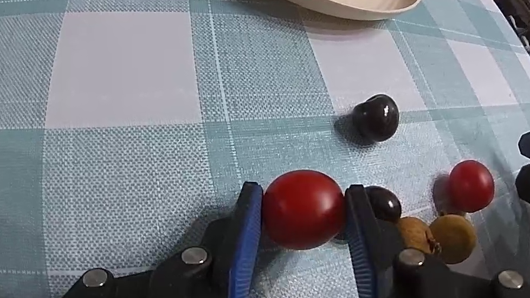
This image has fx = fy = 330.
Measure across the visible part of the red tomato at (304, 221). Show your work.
Actual span ≈ 3.1 cm
Opposite edges: (304, 169), (304, 250)
Span in the image = 250 - 169 = 81 px
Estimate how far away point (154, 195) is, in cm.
13.7
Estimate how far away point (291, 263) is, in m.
0.15
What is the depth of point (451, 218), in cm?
16.3
